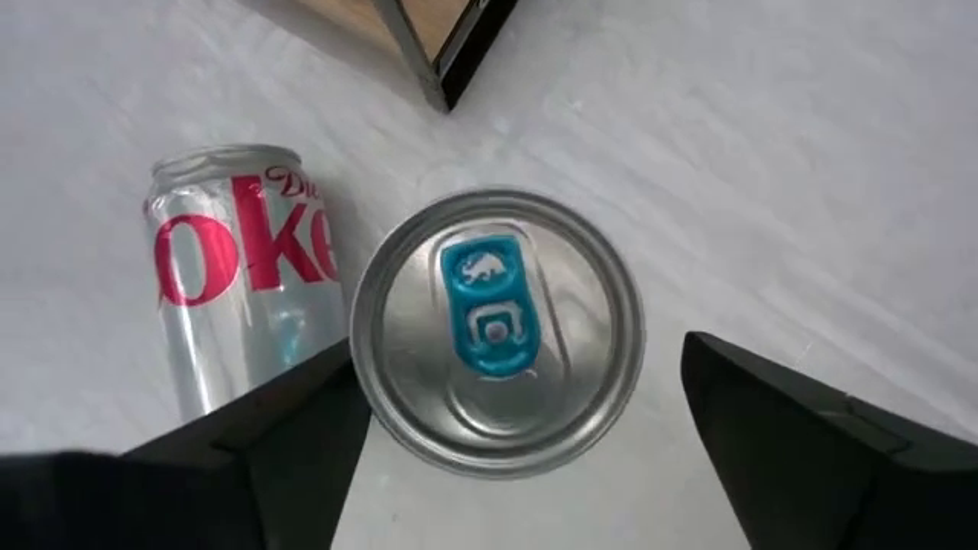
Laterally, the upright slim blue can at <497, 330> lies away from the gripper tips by 0.009 metres left.
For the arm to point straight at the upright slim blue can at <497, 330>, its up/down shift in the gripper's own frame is 0.016 metres up.
